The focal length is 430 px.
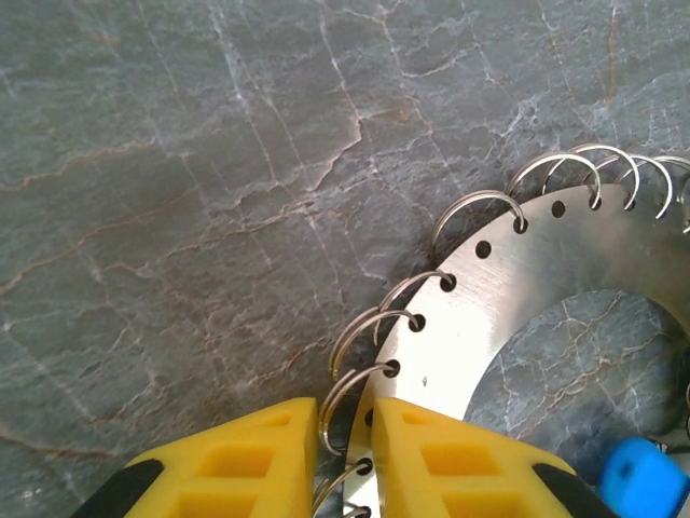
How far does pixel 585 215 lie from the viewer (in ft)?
0.377

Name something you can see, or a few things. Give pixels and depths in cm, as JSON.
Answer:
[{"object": "flat silver plate", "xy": [539, 291], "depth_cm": 11.2}, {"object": "blue tag", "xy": [645, 475], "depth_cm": 11.7}]

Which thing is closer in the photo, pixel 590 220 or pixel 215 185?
pixel 215 185

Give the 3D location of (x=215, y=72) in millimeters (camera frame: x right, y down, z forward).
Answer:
(-24, -36, 81)

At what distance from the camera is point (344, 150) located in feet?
0.301

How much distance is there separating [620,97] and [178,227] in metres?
0.124

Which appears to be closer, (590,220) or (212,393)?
(212,393)

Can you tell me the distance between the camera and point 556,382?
12.1 centimetres

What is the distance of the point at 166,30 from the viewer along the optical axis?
77 millimetres

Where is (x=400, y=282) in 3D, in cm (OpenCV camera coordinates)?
(1.4, 0.5, 10.0)

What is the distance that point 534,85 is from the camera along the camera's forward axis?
0.108 m

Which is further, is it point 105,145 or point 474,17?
point 474,17

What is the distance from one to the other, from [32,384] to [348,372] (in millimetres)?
61

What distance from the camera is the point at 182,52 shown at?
0.258 feet

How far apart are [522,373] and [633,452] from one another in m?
0.041

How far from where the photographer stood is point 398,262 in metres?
0.099

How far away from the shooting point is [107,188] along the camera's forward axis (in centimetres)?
7.6
